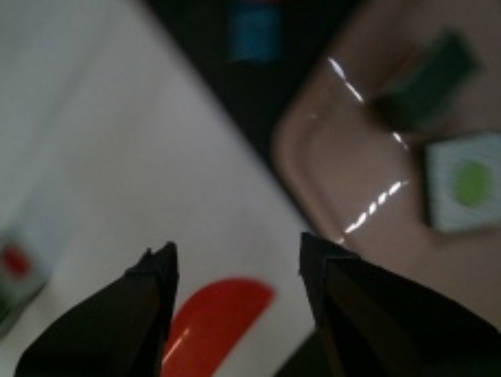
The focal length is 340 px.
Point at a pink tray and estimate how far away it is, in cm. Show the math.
Pixel: (359, 183)
Opposite edges: (278, 130), (480, 130)
Size in pixels = 480 - 278 = 202 px
Actual size ~ 12.2 cm
Depth = focal length * actual size / size in pixels = 340 * 12.2 / 202 = 20.5 cm
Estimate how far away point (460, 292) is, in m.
0.220
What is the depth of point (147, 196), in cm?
23.6
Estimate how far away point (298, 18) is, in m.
0.212
